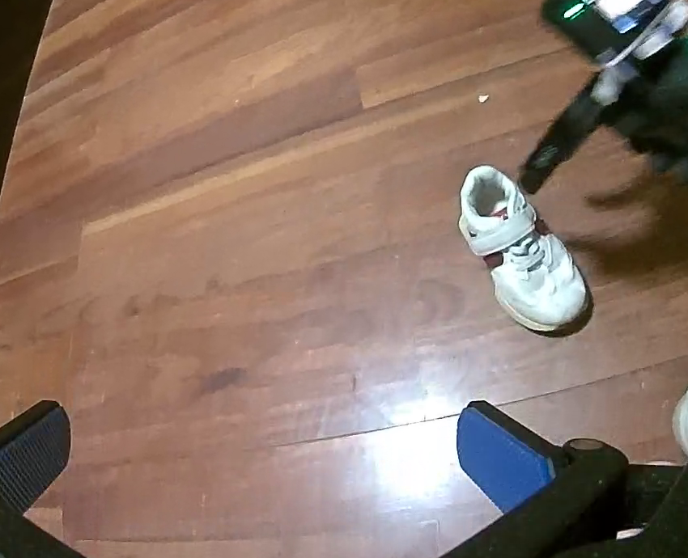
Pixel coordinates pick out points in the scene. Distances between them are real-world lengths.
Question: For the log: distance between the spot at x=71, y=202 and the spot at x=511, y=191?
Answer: approx. 0.648 m

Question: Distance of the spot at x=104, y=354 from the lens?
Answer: approx. 0.707 m

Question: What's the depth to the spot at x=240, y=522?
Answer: approx. 0.563 m

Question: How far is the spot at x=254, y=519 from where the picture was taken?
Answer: approx. 0.559 m

